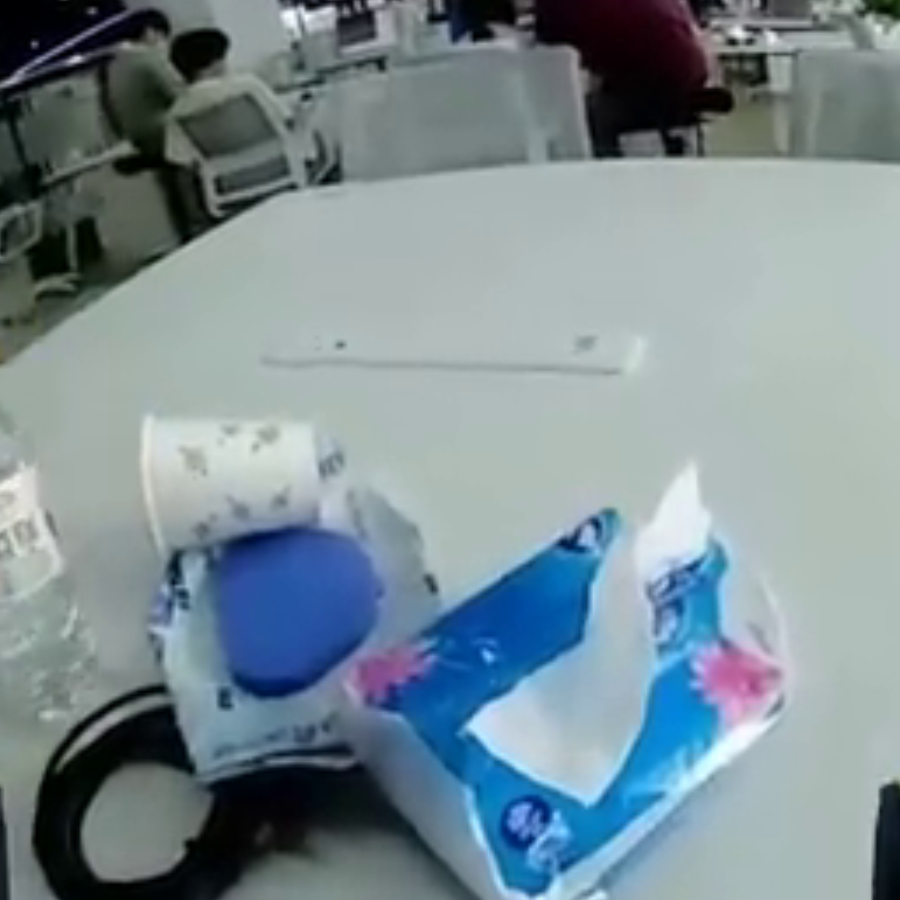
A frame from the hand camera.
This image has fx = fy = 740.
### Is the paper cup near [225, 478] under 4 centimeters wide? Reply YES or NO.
NO

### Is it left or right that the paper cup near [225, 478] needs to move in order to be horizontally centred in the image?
Right

